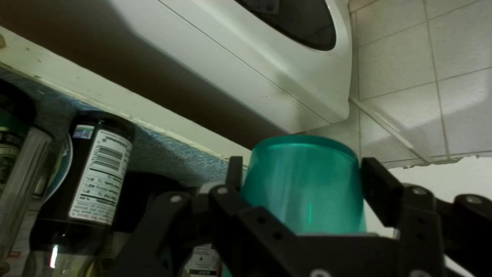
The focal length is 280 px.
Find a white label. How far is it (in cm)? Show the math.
Location: (96, 198)
Opposite edges: (89, 220), (117, 135)
Span in the image = sqrt((117 - 89)^2 + (220 - 135)^2) = 89 px
Real span: about 6.2 cm
Depth = focal length * real span / span in the image = 280 * 6.2 / 89 = 19.5 cm
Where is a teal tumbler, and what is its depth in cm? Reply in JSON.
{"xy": [303, 177], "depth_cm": 14.8}
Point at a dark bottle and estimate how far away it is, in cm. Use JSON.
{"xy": [74, 219], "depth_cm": 18.0}
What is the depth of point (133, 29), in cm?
27.1
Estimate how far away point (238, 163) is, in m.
0.149
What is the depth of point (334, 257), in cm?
8.5
